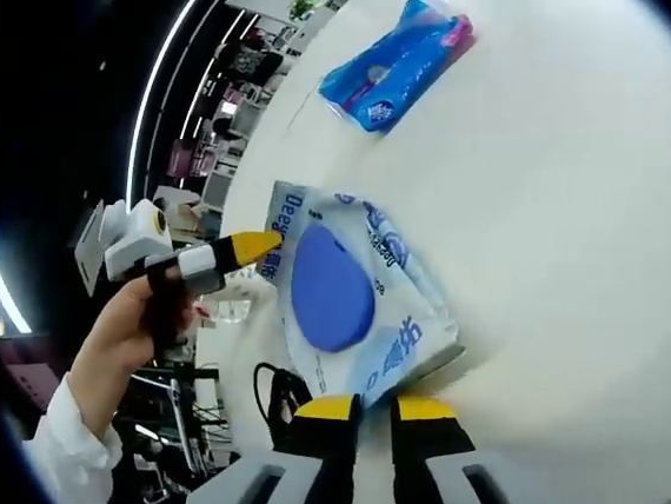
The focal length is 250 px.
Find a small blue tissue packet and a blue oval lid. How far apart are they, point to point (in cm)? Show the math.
Small blue tissue packet: pixel (374, 86), depth ≈ 15.2 cm
Blue oval lid: pixel (332, 289), depth ≈ 16.1 cm
Offset across the image ≈ 16.3 cm
Depth offset = 16.1 − 15.2 = 0.9 cm
Total distance = √(offset across the image² + depth offset²) = √(16.3² + 0.9²) = 16.3 cm
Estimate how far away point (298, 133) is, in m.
0.31
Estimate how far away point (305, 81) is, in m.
0.38
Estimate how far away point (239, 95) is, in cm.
213.1
